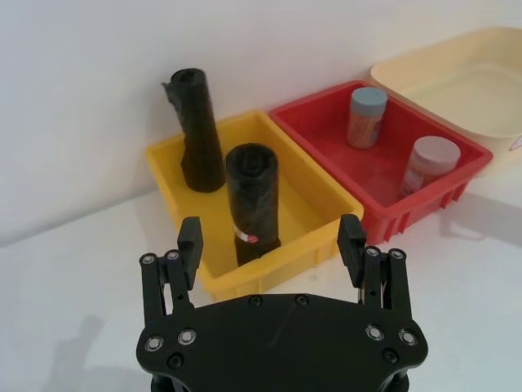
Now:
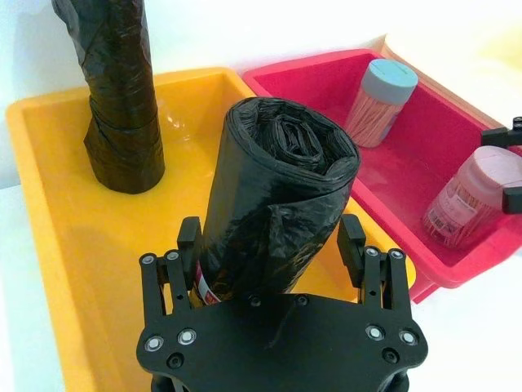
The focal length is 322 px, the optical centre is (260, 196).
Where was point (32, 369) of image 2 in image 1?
hidden
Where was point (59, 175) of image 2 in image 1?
[168, 186]
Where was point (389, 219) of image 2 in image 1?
[353, 186]
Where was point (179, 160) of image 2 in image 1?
hidden
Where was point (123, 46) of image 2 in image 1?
[200, 112]
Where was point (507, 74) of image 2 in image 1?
[497, 74]
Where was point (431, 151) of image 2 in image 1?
[409, 145]
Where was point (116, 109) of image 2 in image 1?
[198, 144]
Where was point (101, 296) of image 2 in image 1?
hidden
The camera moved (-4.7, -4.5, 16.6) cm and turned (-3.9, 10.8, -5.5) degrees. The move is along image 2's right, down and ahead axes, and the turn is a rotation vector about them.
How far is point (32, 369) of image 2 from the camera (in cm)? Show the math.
Same point in image 1: hidden, so can't triangulate
Depth by eye ≈ 18.9 cm
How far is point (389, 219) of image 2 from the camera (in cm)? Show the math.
Same point in image 1: (353, 186)
Lens distortion: small
Without the rotation = (353, 186) rotated by (3.9, -10.8, 5.5) degrees = (292, 171)
Shift in x = 292 - 389 = -97 px
Pixels from centre = 292 - 260 = 32 px
Depth = (focal length * move right - pixels from centre * move ahead) / shift = (322 * (-4.7) - 32 * 16.6) / (-97) = (-1513.4 - 531.2) / (-97) = -2044.6 / (-97) = 21.1 cm
